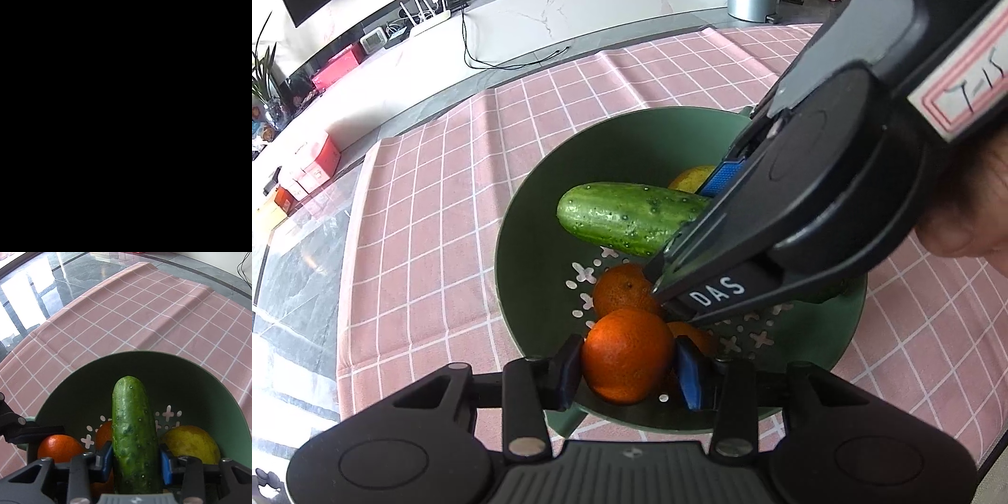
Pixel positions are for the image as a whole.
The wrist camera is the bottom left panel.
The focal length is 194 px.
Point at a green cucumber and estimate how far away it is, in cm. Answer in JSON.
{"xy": [133, 428], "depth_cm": 13.0}
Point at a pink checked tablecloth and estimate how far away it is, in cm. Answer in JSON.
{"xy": [165, 312], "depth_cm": 32.6}
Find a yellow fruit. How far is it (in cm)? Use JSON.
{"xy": [191, 444], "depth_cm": 16.8}
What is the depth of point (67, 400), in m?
0.186
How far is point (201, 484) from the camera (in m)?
0.072
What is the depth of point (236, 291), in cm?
100.7
